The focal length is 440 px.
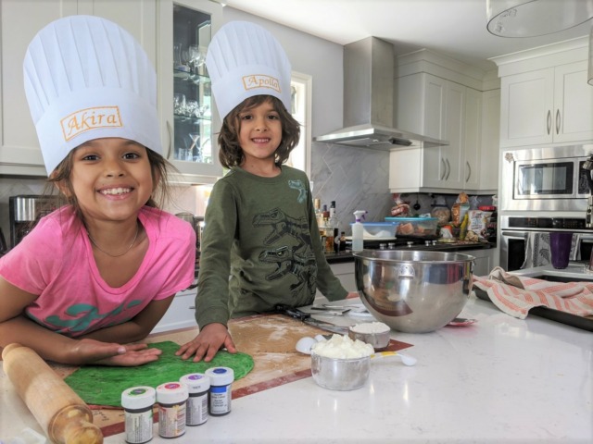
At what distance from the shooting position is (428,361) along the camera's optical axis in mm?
761

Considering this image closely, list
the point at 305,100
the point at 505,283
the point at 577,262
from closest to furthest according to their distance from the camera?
the point at 505,283
the point at 577,262
the point at 305,100

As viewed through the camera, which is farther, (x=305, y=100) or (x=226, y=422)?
(x=305, y=100)

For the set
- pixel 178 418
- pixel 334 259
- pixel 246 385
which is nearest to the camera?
pixel 178 418

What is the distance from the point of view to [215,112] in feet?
8.02

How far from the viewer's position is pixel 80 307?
862mm

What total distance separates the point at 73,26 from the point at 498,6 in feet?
3.57

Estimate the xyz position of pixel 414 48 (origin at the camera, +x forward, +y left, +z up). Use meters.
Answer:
(3.37, -0.90, 1.32)

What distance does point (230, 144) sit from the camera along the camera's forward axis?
1.31m

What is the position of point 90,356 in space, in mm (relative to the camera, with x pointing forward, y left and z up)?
(713, 331, -217)

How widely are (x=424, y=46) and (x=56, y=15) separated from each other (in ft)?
8.12

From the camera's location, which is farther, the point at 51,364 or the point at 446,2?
the point at 446,2

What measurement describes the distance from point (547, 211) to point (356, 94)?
1.65 metres

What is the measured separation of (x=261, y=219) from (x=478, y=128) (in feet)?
11.0

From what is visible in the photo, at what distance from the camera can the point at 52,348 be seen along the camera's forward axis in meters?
0.74

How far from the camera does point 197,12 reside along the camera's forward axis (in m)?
2.37

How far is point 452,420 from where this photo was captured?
0.55 m

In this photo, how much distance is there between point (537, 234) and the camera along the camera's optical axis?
3.29m

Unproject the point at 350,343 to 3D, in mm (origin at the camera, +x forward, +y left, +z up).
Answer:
(676, -83, -186)

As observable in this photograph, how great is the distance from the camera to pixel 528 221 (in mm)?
3367

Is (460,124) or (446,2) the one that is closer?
(446,2)

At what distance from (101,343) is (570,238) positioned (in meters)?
1.78

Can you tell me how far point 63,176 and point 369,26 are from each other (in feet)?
8.49
